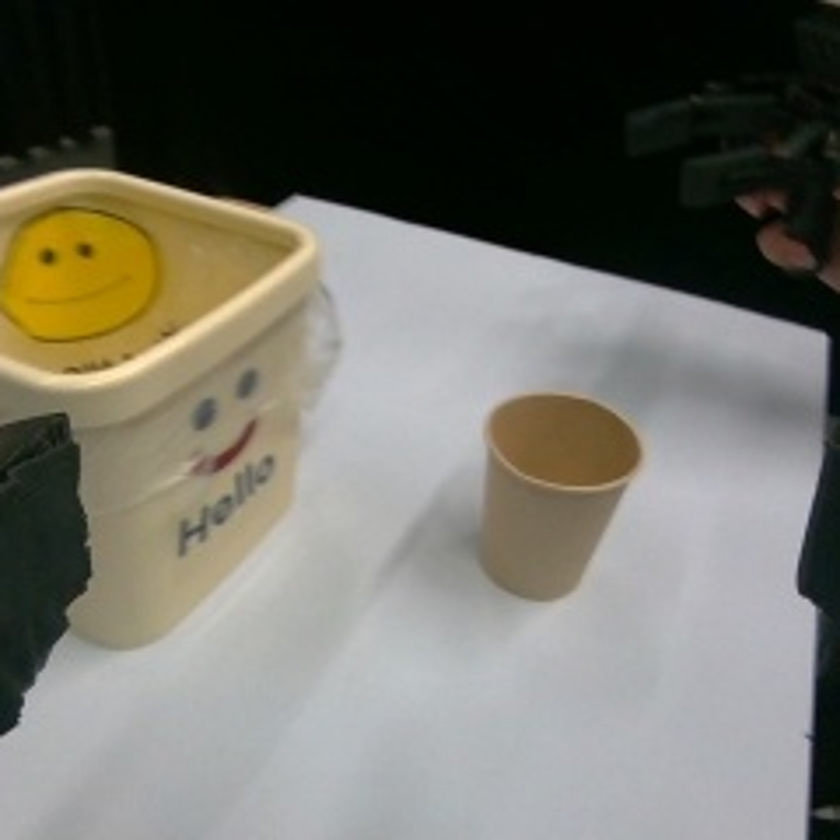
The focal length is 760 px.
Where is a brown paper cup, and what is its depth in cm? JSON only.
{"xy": [565, 442], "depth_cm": 38.7}
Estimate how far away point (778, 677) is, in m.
0.348
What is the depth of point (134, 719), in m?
0.308
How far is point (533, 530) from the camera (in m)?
0.342
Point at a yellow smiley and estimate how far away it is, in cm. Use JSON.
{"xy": [78, 274], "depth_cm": 40.0}
